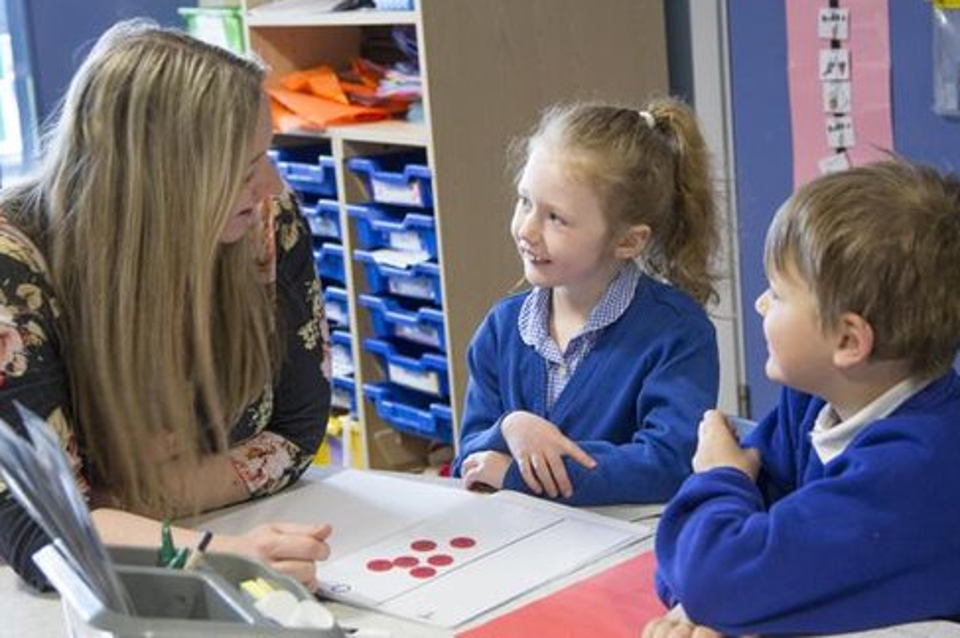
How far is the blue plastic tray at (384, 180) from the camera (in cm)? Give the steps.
Opposite edges: (348, 169), (430, 169)
True span ≈ 16.7 cm
Span in pixels = 430 - 348 = 82 px
Focal length ≈ 1480 px
Depth = focal length × true span / span in pixels = 1480 × 16.7 / 82 = 301.4 cm
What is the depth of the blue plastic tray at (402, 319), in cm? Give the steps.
Opposite edges: (361, 306), (444, 323)
True span ≈ 17.7 cm
Span in pixels = √((444 - 361)² + (323 - 306)²) = 85 px
Depth = focal length × true span / span in pixels = 1480 × 17.7 / 85 = 308.2 cm
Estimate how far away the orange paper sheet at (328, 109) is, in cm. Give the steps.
Opposite edges: (269, 95), (390, 119)
True span ≈ 26.9 cm
Span in pixels = √((390 - 269)² + (119 - 95)²) = 123 px
Depth = focal length × true span / span in pixels = 1480 × 26.9 / 123 = 323.7 cm
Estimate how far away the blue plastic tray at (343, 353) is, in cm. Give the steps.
Opposite edges: (339, 330), (343, 376)
True span ≈ 10.7 cm
Span in pixels = √((343 - 339)² + (376 - 330)²) = 46 px
Depth = focal length × true span / span in pixels = 1480 × 10.7 / 46 = 344.3 cm
